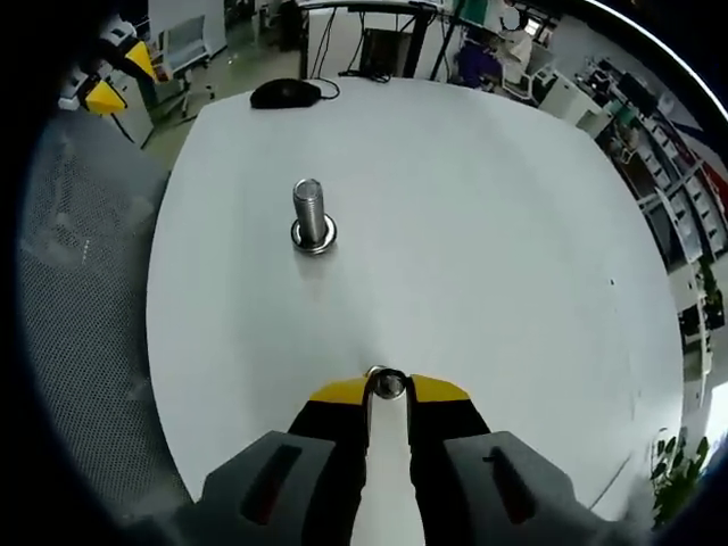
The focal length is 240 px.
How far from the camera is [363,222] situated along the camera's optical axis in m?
0.212

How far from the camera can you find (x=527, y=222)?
0.818 ft

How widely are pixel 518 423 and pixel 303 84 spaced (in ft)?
1.623

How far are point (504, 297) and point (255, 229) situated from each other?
238mm

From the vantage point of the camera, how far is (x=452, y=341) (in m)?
0.182

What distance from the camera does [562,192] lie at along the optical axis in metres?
0.299

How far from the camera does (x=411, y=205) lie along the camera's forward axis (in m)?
0.228

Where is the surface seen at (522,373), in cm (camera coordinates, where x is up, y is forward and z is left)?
(-9.4, 17.8, -13.0)

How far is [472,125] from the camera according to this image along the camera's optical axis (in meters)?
0.319

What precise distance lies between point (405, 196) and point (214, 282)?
7.76 inches

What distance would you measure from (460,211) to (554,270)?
0.137 metres

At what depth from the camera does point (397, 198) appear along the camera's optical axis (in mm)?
229

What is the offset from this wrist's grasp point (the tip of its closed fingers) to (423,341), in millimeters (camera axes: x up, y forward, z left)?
(1, 51, -22)

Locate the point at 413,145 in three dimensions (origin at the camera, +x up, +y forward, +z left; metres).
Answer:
(0.157, 0.268, -0.041)

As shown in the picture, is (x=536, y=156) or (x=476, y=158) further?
(x=536, y=156)

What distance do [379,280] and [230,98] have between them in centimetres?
42.7

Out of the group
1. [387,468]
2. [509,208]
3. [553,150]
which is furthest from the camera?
[553,150]

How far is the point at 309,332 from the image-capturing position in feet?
0.554

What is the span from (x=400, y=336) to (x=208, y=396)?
165 mm

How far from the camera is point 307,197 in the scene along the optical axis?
136 millimetres

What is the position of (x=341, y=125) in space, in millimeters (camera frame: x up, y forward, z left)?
(188, 267, 50)

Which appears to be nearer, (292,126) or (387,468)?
(387,468)

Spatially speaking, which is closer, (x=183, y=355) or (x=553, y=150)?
(x=183, y=355)

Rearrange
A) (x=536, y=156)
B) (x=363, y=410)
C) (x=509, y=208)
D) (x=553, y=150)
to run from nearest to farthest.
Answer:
(x=363, y=410), (x=509, y=208), (x=536, y=156), (x=553, y=150)

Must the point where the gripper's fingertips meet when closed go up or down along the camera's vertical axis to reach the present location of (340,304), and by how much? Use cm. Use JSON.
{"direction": "up", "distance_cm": 3.0}

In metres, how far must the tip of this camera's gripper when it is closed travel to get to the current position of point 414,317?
0.062

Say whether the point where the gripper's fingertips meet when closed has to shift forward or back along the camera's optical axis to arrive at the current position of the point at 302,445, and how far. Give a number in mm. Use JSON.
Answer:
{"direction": "back", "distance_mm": 77}
